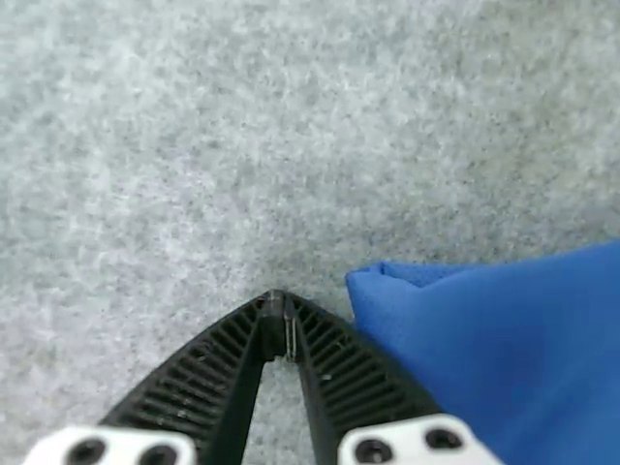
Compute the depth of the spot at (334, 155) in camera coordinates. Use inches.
Maybe 4.4 inches.
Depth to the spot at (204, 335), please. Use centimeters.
About 10.1 centimeters.
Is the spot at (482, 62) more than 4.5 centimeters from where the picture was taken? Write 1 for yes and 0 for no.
1
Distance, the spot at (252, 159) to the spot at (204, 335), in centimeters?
I get 4.4 centimeters.
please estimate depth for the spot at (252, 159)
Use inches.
Approximately 4.4 inches.
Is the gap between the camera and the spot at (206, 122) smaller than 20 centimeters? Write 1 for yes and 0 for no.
1
